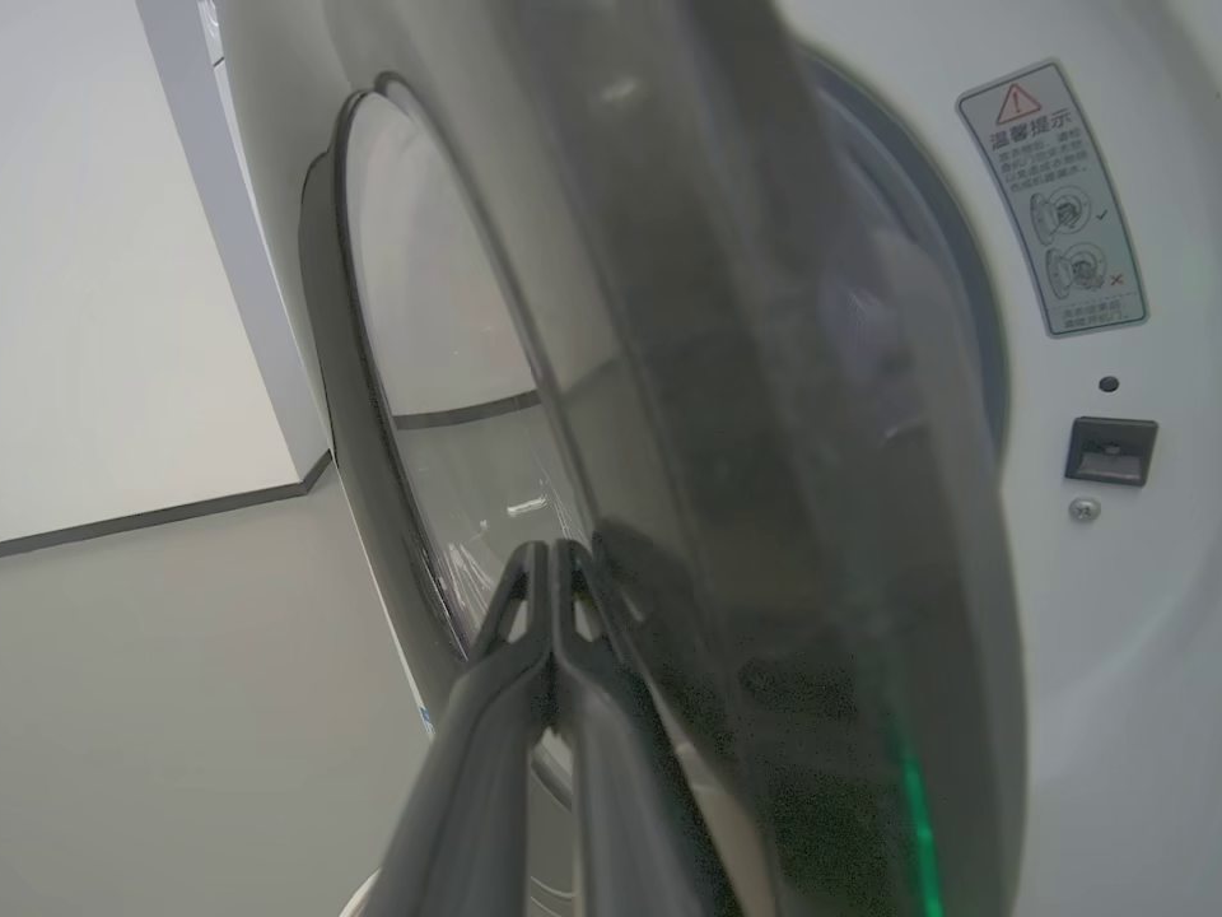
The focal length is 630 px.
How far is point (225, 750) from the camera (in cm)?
77.9
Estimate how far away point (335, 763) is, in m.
0.730
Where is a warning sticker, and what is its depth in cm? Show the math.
Position in the image: (1020, 112)
Edges: (1007, 76), (1109, 328)
Apparent size = sqrt((1109 - 1007)^2 + (328 - 76)^2) = 272 px
Physical size ≈ 7.8 cm
Distance from the camera = focal length * physical size / apparent size = 630 * 7.8 / 272 = 18.1 cm
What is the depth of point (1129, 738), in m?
0.202
